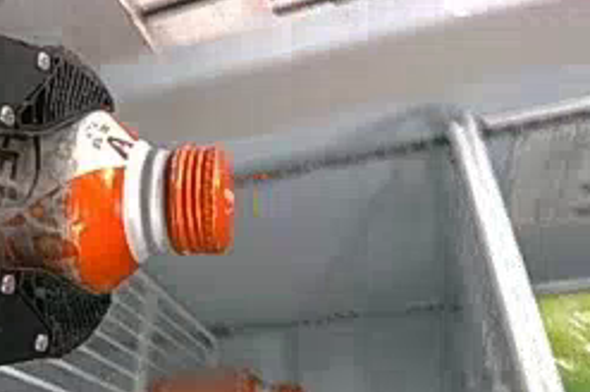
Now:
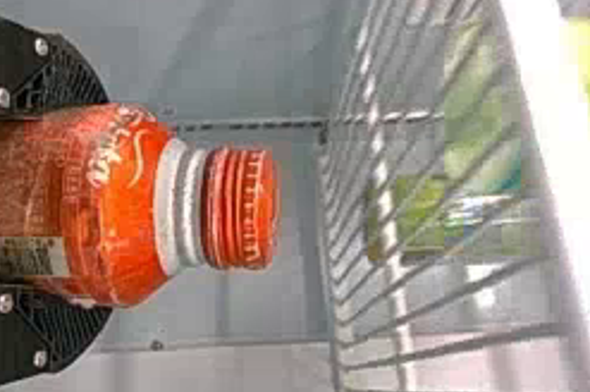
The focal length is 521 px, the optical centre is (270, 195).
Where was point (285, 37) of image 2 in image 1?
[407, 254]
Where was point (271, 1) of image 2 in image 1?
[391, 236]
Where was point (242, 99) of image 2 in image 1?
[382, 294]
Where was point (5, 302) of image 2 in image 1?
moved
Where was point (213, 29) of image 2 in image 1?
[352, 257]
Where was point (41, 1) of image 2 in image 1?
[235, 257]
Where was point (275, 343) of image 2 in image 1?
out of view
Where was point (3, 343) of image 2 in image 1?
on the gripper
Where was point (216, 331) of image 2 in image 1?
out of view
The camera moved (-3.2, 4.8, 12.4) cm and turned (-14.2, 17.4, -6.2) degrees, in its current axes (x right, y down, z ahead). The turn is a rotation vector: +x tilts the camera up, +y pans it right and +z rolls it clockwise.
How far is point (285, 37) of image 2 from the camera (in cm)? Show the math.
Match in image 1: (407, 254)
Lens distortion: small
Without the rotation = (407, 254) rotated by (14.2, -17.4, 6.2) degrees = (245, 129)
Shift in y = 129 - 37 = 92 px
Pixels from centre = 129 - 195 = -66 px
Depth = (focal length · move down - pixels from centre · move ahead) / shift = (521 · 4.8 - (-66) · 12.4) / 92 = (2500.8 - (-818.4)) / 92 = 3319.2 / 92 = 36.1 cm
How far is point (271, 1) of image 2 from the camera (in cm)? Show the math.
Match in image 1: (391, 236)
Lens distortion: small
Without the rotation = (391, 236) rotated by (14.2, -17.4, 6.2) degrees = (232, 110)
Shift in y = 110 - 1 = 109 px
Pixels from centre = 110 - 195 = -85 px
Depth = (focal length · move down - pixels from centre · move ahead) / shift = (521 · 4.8 - (-85) · 12.4) / 109 = (2500.8 - (-1054)) / 109 = 3554.8 / 109 = 32.6 cm
